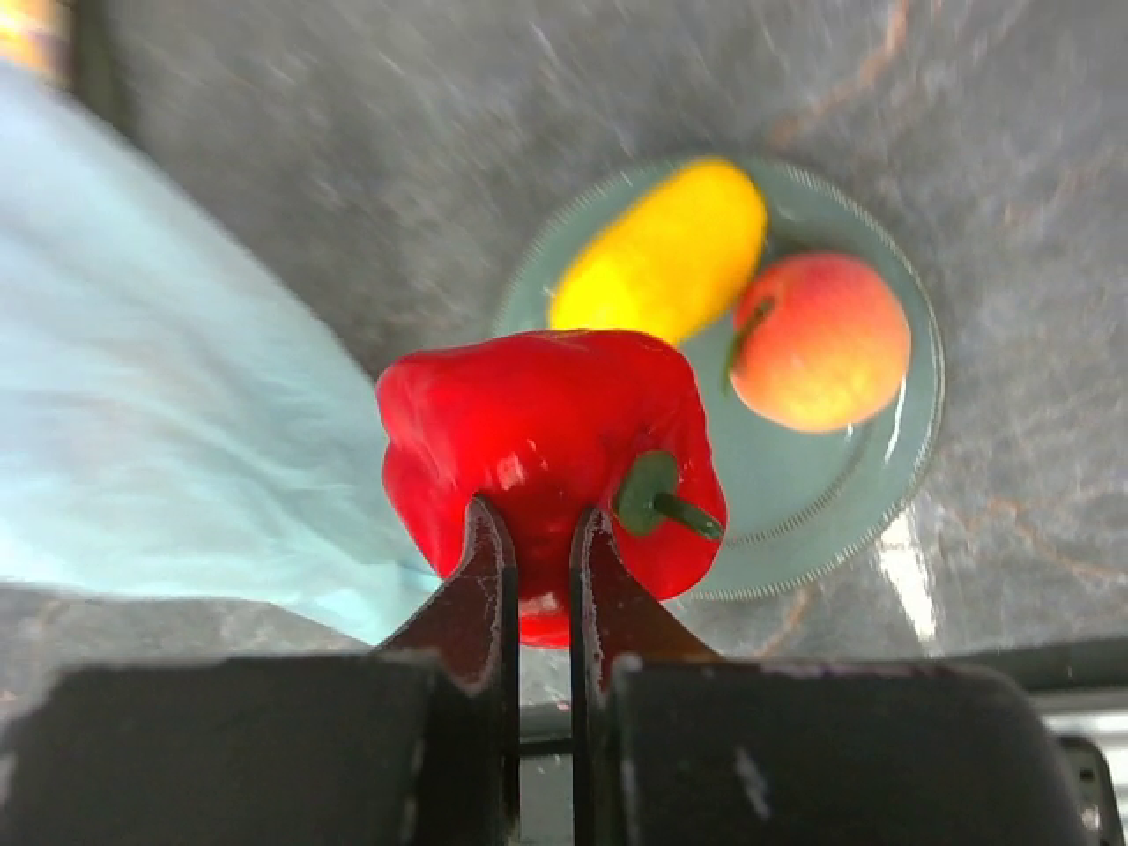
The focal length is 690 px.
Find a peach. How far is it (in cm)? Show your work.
Position in the image: (820, 342)
Edge pixels: (820, 254), (820, 432)
Apparent size = 432 - 254 = 178 px
Actual size ≈ 7.1 cm
Distance from the camera = focal length × actual size / apparent size = 690 × 7.1 / 178 = 27.5 cm
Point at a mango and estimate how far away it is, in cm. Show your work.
Position in the image: (661, 256)
Edge pixels: (621, 217), (710, 323)
Apparent size = √((710 - 621)² + (323 - 217)²) = 138 px
Actual size ≈ 6.0 cm
Distance from the camera = focal length × actual size / apparent size = 690 × 6.0 / 138 = 30.0 cm
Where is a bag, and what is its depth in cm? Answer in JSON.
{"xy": [159, 441], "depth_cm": 22.3}
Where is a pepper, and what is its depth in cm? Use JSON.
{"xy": [531, 441], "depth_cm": 13.7}
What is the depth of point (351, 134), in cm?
38.4
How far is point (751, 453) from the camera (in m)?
0.347
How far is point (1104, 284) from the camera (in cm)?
29.8
